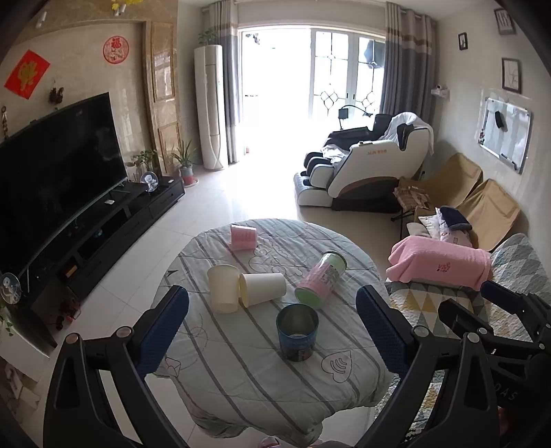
Depth-wise, which is further back, point (x=213, y=121) or the pink cup at (x=243, y=237)? I think point (x=213, y=121).
